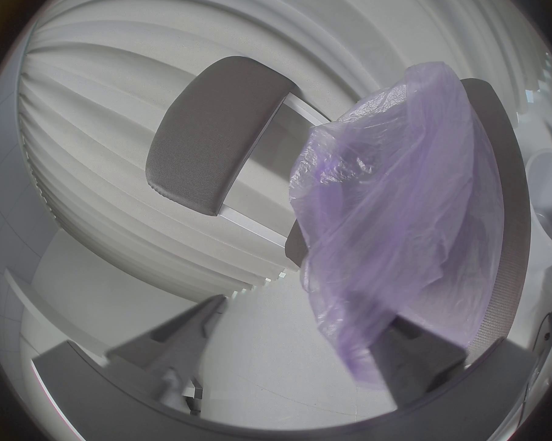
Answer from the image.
distance from camera to pixel (351, 134): 233 millimeters
distance between pixel (229, 176) and pixel (400, 112): 330 millimeters
real distance pixel (252, 109) to pixel (235, 189): 311 millimeters
pixel (236, 134) depth: 303 millimeters
camera-to-pixel (229, 176) distance: 309 millimeters
pixel (400, 112)/pixel (279, 80) farther from lens: Pixel (279, 80)
